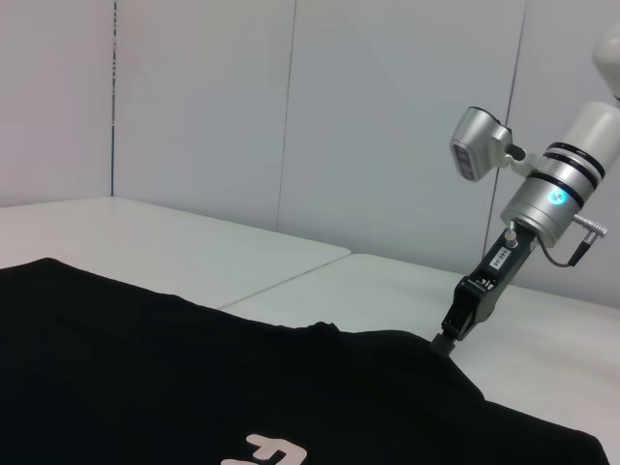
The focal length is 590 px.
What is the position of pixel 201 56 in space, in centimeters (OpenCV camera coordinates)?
(-17.4, -30.4, 100.7)

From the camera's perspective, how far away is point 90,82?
1.047 m

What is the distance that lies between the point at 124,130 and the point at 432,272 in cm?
62.4

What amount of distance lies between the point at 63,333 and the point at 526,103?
643 millimetres

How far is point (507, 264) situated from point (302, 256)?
0.414 meters

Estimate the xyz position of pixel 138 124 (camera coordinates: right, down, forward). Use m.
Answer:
(-0.302, -0.203, 1.084)

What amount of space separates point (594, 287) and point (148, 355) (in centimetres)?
61.1

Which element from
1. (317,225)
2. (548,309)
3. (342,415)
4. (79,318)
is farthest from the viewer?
(317,225)

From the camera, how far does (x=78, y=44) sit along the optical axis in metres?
1.018

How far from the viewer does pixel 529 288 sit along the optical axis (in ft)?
2.763

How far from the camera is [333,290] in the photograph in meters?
0.736

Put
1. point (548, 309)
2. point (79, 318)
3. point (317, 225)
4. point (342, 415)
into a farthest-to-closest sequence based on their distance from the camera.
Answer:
point (317, 225)
point (548, 309)
point (79, 318)
point (342, 415)

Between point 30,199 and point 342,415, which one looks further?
point 30,199

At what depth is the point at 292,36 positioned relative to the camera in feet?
3.065

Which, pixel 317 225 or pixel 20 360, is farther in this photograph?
pixel 317 225

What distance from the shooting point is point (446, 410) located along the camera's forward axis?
45.1cm

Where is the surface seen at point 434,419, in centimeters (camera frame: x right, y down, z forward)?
(9.6, 13.6, 43.8)

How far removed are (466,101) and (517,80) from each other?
7.1cm

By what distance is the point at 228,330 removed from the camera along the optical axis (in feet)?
1.871

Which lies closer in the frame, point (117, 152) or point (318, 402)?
point (318, 402)

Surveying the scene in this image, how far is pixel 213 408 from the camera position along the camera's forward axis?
0.435 m

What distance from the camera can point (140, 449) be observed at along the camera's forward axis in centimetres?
38.4

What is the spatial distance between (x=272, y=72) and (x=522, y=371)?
0.616 m
